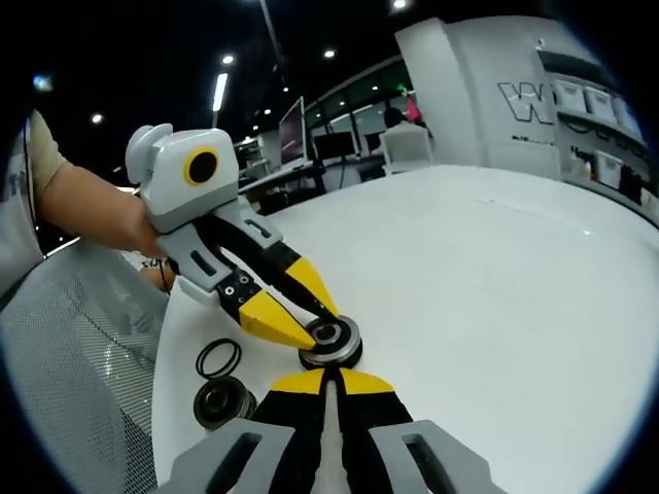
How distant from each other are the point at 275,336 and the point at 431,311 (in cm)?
11.9

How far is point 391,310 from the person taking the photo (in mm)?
170

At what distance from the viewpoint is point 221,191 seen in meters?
0.128

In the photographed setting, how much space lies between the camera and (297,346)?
122 millimetres

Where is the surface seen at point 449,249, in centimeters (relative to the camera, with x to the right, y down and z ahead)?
(13.8, -1.4, 22.9)

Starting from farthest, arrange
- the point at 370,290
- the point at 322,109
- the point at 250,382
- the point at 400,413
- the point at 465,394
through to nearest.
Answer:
the point at 322,109 → the point at 370,290 → the point at 250,382 → the point at 465,394 → the point at 400,413

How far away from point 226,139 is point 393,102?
12.502 feet

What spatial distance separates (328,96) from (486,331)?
4.898 meters

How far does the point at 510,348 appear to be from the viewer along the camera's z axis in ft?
0.334

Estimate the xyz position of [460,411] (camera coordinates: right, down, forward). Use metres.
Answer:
(0.070, 0.082, 0.082)

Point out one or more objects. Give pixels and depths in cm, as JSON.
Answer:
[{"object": "metal wheel", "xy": [331, 341], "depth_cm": 12.8}]

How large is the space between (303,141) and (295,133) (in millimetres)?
108

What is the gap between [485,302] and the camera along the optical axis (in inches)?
5.74

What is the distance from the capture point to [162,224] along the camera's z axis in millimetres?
105

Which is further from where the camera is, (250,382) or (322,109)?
(322,109)

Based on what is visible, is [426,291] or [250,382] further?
[426,291]

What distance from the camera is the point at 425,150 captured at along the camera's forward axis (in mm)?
1572

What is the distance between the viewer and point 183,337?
0.186 metres
